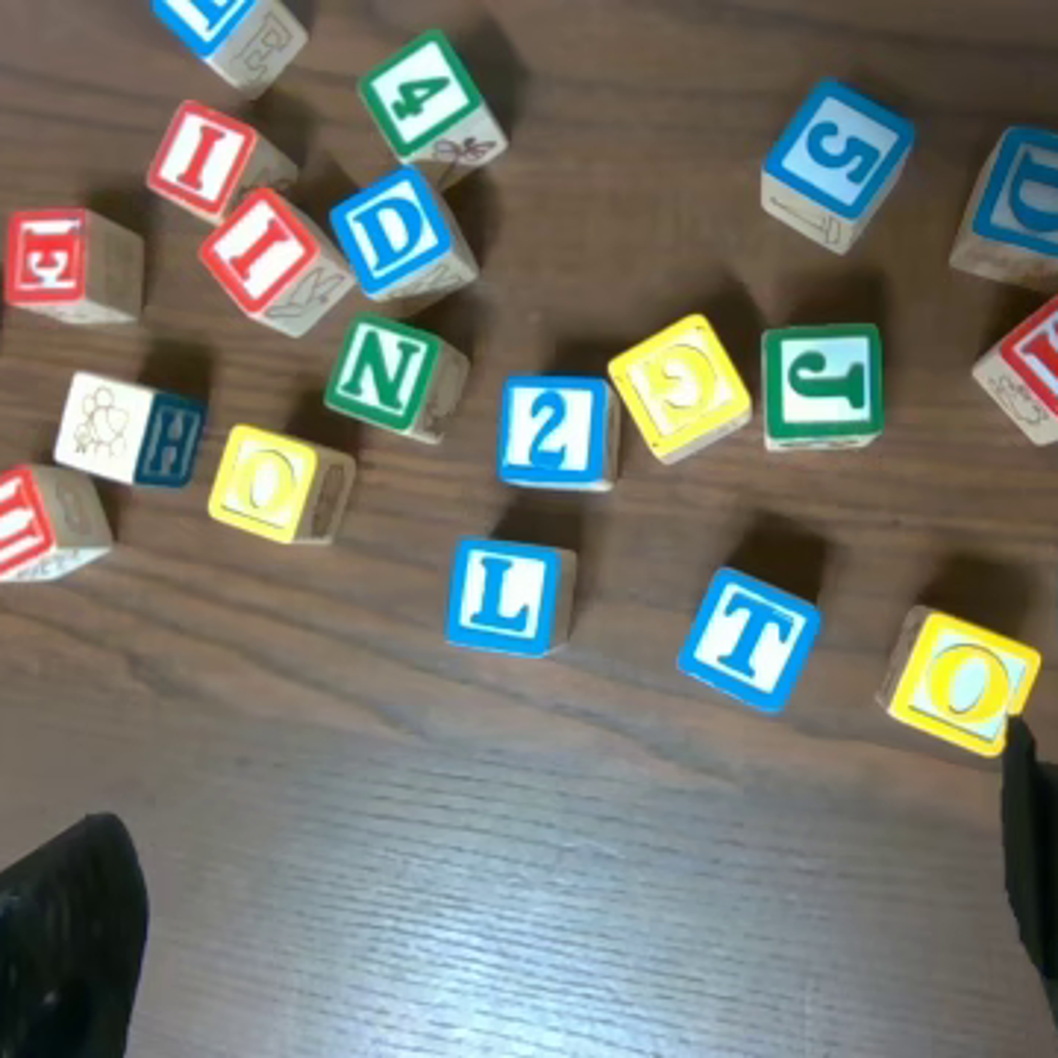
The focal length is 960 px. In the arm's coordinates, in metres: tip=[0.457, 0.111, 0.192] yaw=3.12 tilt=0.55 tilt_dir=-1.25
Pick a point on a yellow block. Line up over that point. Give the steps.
Yellow block: pixel (677, 377)
Where the gripper would land: (683, 696)
Offset right in the picture ≈ 0.001 m
Offset up in the picture ≈ 0.089 m
Picture right, in the arm's axes = (cos(yaw), sin(yaw)) = (cos(3.12), sin(3.12)) = (-1.000, 0.022)
Picture up, in the arm's axes = (-sin(yaw), cos(yaw)) = (-0.022, -1.000)
Move = offset right * picture right + offset up * picture up = 0.001 * (-1.000, 0.022) + 0.089 * (-0.022, -1.000) = (-0.003, -0.089) m
Target = tip + move = (0.457, 0.111) + (-0.003, -0.089) = (0.454, 0.022) m
Distance to move = sqrt((-0.003)^2 + (-0.089)^2) = 0.089 m
Already lined up (within 0.02 m)? 0.089 >= 0.02, so no
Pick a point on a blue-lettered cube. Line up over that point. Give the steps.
Blue-lettered cube: pixel (753, 630)
Where the gripper would land: (683, 696)
Offset right in the picture ≈ 0.021 m
Offset up in the picture ≈ 0.020 m
Picture right, in the arm's axes = (cos(yaw), sin(yaw)) = (cos(3.12), sin(3.12)) = (-1.000, 0.022)
Picture up, in the arm's axes = (-sin(yaw), cos(yaw)) = (-0.022, -1.000)
Move = offset right * picture right + offset up * picture up = 0.021 * (-1.000, 0.022) + 0.020 * (-0.022, -1.000) = (-0.021, -0.020) m
Target = tip + move = (0.457, 0.111) + (-0.021, -0.020) = (0.436, 0.091) m
Distance to move = sqrt((-0.021)^2 + (-0.020)^2) = 0.029 m
Already lined up (within 0.02 m)? 0.029 >= 0.02, so no
